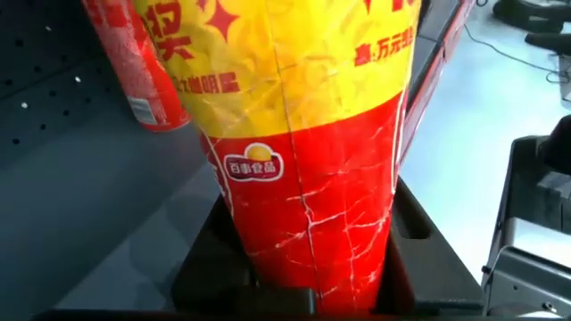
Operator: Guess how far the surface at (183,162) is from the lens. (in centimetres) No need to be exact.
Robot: 27 centimetres
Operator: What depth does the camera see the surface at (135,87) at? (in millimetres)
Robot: 266 millimetres
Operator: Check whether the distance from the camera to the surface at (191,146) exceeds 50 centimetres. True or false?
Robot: False
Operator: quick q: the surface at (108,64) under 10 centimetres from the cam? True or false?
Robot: False
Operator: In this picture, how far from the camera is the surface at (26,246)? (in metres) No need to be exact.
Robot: 0.21 metres
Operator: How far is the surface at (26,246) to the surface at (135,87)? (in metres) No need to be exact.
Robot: 0.15 metres
